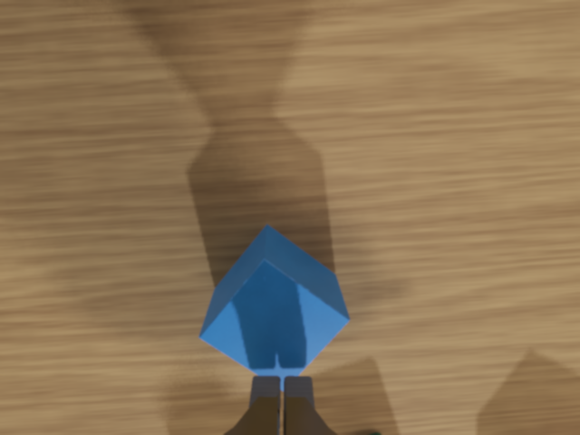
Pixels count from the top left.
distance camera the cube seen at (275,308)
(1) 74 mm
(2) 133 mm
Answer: (2) 133 mm
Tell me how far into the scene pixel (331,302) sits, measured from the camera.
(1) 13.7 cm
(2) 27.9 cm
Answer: (1) 13.7 cm
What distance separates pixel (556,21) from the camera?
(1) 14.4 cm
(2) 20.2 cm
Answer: (1) 14.4 cm
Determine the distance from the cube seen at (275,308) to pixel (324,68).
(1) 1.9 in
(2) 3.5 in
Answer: (2) 3.5 in
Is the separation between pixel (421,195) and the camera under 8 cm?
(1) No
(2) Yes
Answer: (1) No
